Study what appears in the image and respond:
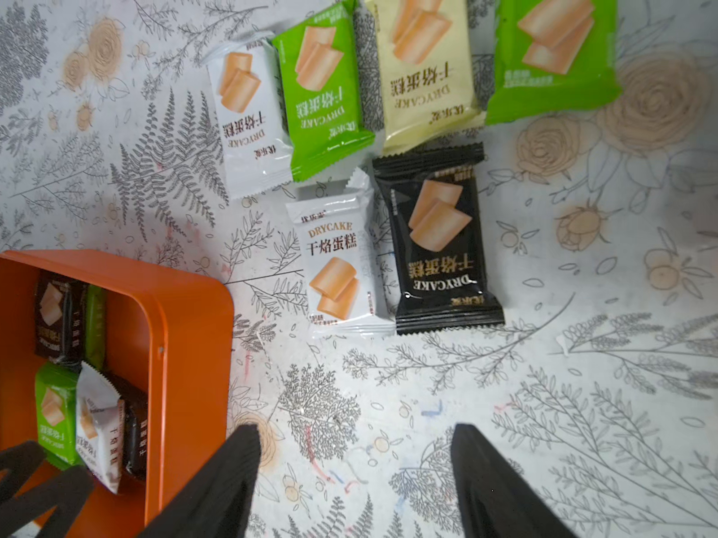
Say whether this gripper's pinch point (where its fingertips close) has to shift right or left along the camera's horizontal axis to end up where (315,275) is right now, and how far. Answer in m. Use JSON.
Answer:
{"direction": "left", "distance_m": 0.024}

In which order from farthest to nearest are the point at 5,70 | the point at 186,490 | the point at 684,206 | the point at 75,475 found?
the point at 5,70 > the point at 75,475 > the point at 684,206 > the point at 186,490

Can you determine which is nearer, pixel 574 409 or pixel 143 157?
pixel 574 409

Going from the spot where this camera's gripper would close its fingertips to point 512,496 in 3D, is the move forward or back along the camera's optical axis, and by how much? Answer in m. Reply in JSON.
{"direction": "back", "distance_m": 0.030}

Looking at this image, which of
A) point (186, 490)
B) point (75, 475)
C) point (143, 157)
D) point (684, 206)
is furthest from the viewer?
point (143, 157)

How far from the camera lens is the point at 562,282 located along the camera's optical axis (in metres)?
0.147

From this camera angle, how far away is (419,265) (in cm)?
15.3

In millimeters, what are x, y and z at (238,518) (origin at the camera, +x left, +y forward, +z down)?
(33, 81, 63)

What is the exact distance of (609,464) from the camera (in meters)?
0.146

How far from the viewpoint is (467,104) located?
0.143m

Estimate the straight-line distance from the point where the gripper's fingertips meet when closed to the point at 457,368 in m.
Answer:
0.090

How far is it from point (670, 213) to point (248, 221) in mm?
224

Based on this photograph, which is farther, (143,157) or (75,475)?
(143,157)

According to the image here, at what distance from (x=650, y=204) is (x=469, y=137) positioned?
83mm

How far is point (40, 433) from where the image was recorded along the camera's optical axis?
10.10 inches

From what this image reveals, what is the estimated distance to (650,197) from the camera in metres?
0.134

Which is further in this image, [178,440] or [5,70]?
[5,70]

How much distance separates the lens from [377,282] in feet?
0.553

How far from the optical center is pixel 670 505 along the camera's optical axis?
13.9 centimetres

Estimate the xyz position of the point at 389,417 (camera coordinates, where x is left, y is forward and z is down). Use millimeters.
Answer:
(-18, 182, 83)

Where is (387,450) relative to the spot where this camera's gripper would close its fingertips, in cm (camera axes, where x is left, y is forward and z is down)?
(-1.8, 8.9, 5.3)

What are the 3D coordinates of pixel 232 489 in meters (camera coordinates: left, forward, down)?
(0.032, 0.076, 0.052)

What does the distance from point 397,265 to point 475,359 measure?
0.210 feet

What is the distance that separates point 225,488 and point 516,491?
67 mm

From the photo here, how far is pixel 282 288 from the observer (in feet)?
0.660

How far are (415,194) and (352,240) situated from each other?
0.131 feet

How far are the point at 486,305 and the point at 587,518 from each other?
0.111m
